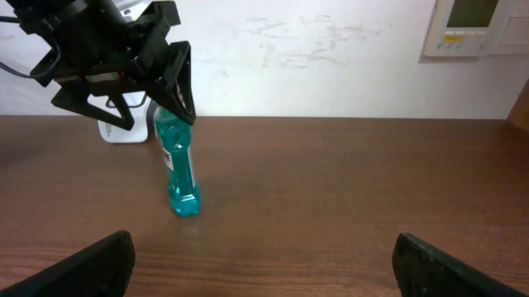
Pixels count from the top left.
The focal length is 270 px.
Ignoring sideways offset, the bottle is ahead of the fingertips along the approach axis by 19.0 centimetres.
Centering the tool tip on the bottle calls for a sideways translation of 9.6 centimetres left.
